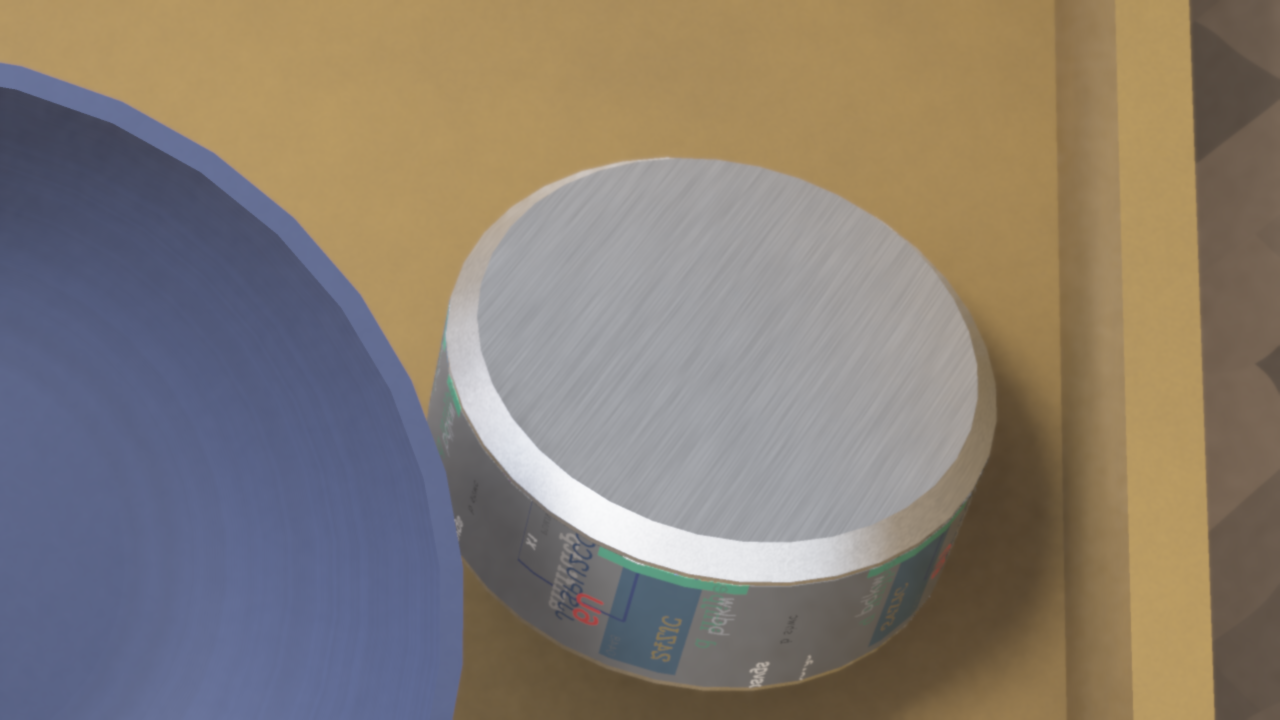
(1) Give the range difference of the spot at (x=868, y=94) relative to the spot at (x=1154, y=228). I need it in inches.
Solution: About 3.5 inches.
(2) Give the range difference of the spot at (x=1055, y=542) relative to the spot at (x=41, y=318). I need it in inches.
Solution: About 3.1 inches.
(3) Give the range difference of the spot at (x=157, y=5) relative to the can at (x=708, y=422). I need it in inches.
Solution: About 3.4 inches.
